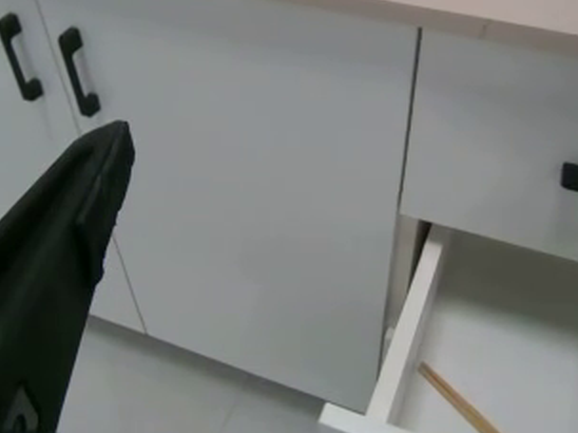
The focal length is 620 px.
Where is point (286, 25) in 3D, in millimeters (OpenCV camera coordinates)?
(-2, -161, 512)

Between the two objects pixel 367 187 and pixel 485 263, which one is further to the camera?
pixel 485 263

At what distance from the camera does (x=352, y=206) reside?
24.76 inches

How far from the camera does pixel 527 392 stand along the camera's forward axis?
2.194 feet

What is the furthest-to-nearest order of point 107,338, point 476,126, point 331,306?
1. point 107,338
2. point 331,306
3. point 476,126

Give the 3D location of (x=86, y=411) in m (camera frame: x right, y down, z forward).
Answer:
(-0.315, 0.304, 1.004)

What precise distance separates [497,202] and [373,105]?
5.76 inches

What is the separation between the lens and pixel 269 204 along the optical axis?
67.5cm

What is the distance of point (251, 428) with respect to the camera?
3.170 ft

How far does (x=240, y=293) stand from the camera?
0.81 metres

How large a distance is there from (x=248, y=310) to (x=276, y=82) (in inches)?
14.56

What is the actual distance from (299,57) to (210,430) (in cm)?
65.4

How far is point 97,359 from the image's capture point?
1052 mm

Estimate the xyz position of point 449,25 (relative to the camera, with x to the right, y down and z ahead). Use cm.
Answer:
(11.9, -14.1, 44.1)

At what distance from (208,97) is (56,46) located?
17.4 cm

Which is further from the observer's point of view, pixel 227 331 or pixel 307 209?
pixel 227 331

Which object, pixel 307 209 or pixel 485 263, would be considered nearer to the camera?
pixel 307 209

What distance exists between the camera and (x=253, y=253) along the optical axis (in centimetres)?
74.5

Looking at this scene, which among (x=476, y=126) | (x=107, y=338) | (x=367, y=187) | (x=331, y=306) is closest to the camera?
(x=476, y=126)

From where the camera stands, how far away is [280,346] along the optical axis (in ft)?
2.83

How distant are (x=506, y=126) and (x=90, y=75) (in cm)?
42.2

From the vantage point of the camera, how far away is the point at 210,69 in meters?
0.58

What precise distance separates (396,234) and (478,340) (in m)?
0.18
